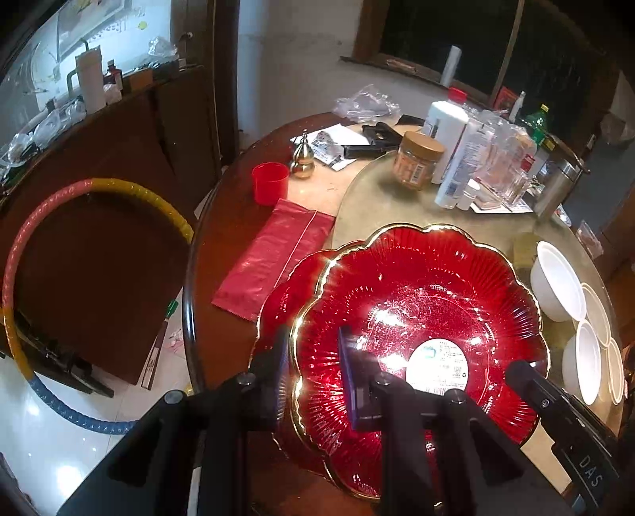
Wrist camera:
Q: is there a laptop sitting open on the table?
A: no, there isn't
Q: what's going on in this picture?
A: a black gripper is reaching toward shiny red scalloped dishes with gold rims on a cluttered table, with bottles, white bowls and a colorful hoop around it.
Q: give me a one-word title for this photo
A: clutter
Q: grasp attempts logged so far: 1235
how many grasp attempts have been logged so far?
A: 1235 grasp attempts have been logged so far.
Q: Seen from the camera, which is farther off, the red bag seen at [274, 254] or the gold-lidded jar seen at [417, 161]?
A: the gold-lidded jar
